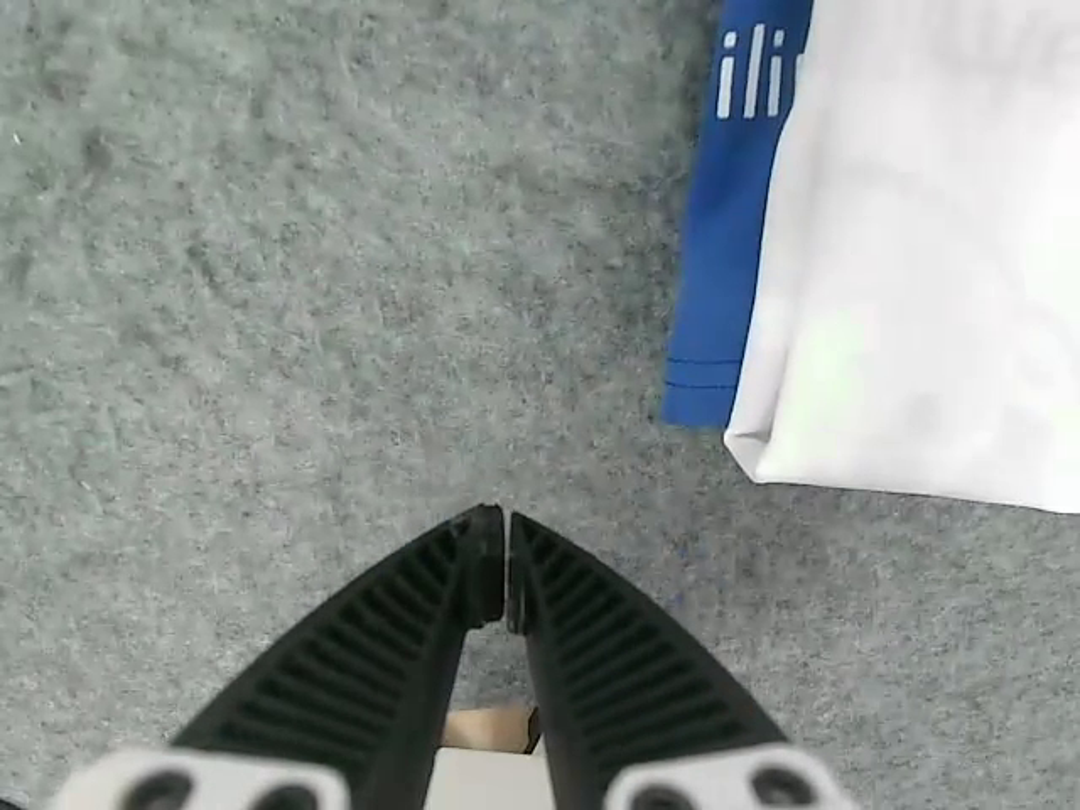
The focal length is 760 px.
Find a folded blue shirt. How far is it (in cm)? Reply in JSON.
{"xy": [743, 221], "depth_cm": 17.6}
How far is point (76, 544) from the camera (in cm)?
24.9
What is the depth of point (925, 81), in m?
0.155
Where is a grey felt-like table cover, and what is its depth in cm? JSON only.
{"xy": [255, 253], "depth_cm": 21.3}
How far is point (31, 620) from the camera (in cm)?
26.0
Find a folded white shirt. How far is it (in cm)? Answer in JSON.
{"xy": [928, 253], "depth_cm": 16.2}
